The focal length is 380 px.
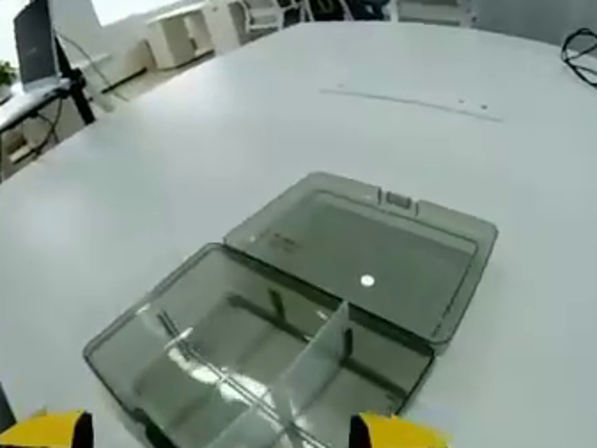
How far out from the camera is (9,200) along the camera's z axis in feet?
1.635

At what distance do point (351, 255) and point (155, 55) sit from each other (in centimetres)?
490.6

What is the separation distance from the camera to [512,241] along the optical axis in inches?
10.46

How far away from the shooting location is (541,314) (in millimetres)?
211

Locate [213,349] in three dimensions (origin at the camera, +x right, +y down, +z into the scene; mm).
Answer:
(-54, 82, 231)

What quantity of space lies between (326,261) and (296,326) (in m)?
0.046

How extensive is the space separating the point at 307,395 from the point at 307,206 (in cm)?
14.8

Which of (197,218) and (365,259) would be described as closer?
(365,259)

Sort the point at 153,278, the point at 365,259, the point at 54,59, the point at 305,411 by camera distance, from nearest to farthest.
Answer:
the point at 305,411, the point at 365,259, the point at 153,278, the point at 54,59

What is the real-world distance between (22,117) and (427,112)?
778 mm

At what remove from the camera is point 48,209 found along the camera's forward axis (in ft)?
1.423

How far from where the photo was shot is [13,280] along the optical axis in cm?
32.3

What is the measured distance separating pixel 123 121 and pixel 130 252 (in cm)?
44.9

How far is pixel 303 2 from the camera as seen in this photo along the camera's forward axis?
3.137 metres

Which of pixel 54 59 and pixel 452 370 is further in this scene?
pixel 54 59

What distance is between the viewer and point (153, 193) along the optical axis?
0.407m

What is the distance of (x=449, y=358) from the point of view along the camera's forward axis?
0.203 meters

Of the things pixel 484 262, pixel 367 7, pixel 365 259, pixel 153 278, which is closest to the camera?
pixel 484 262

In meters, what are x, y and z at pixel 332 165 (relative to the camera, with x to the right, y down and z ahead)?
(0.036, -0.061, 0.387)

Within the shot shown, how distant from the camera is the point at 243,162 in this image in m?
0.425

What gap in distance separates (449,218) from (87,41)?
5.043 meters

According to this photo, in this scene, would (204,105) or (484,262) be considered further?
(204,105)

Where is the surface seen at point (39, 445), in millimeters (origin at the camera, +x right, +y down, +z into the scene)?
(-59, 53, 61)
